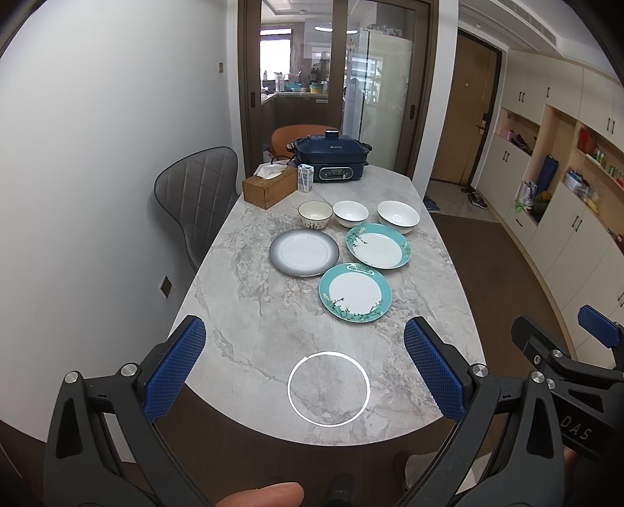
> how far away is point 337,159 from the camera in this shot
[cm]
About 105.6 cm from the camera.
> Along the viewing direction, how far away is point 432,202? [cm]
Point 432,202 sits about 269.0 cm away.
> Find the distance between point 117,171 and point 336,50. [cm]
It's about 195.0 cm.
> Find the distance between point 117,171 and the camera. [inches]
28.7 in or so.
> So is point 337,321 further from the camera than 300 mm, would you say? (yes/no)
yes
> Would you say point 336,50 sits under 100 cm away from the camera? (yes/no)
no
